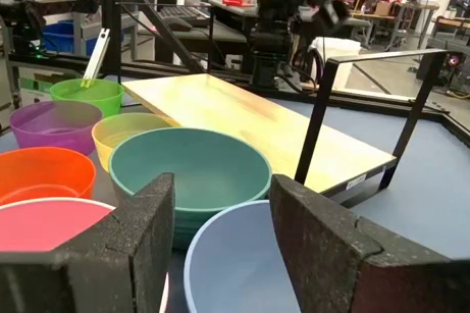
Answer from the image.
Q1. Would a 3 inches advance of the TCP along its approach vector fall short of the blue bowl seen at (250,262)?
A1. yes

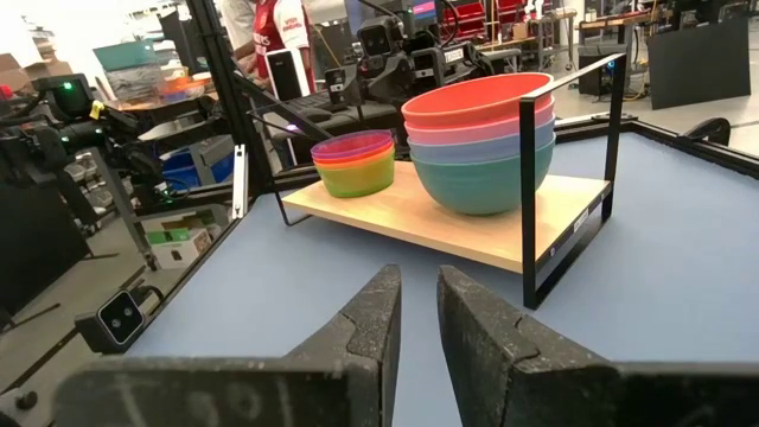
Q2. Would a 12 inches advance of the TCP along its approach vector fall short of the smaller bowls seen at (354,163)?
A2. yes

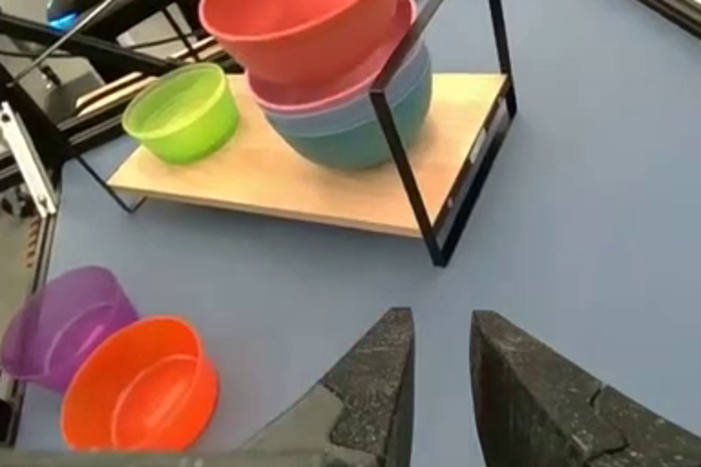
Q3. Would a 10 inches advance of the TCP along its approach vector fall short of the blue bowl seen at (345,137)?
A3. yes

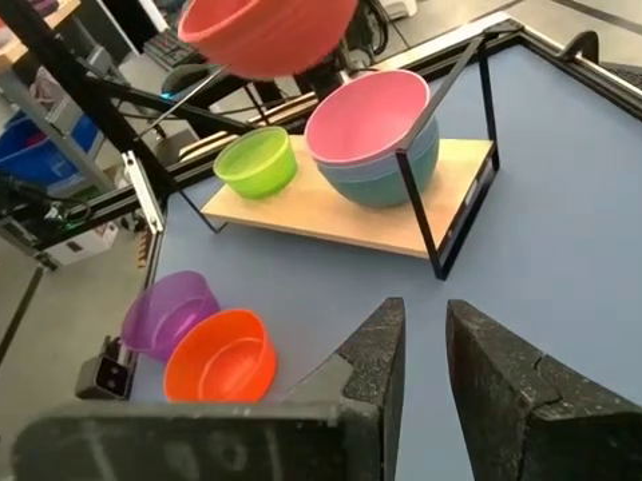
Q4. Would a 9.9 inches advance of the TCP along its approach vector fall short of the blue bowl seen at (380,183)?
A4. yes

